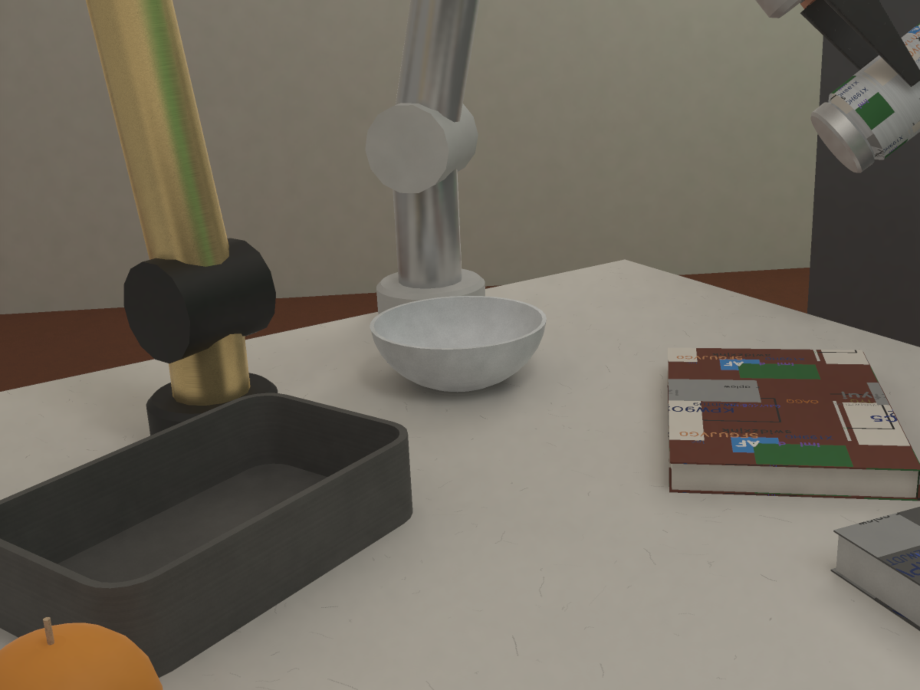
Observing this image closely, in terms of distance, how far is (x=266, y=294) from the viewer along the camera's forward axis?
72.8 centimetres

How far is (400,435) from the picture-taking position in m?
0.63

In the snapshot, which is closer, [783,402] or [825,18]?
[783,402]

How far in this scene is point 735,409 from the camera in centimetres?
72.0

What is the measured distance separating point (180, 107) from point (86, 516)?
250mm

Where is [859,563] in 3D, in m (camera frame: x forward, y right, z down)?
(0.547, 0.193, 0.106)

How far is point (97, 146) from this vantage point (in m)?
3.51

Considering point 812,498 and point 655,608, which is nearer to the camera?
point 655,608

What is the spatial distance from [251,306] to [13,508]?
0.20 m

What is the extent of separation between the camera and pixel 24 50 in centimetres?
340.7

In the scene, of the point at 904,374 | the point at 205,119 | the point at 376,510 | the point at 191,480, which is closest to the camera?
the point at 376,510

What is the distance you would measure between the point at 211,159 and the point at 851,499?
3.14 m

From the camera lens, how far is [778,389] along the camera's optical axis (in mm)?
749

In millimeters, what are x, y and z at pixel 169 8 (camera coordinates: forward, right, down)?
(684, -176, -203)

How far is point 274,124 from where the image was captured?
11.552 ft

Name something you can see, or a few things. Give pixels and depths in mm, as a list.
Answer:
- tray (191,507): 659 mm
- jar (871,112): 796 mm

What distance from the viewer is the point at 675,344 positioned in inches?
35.58

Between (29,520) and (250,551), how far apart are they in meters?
0.13
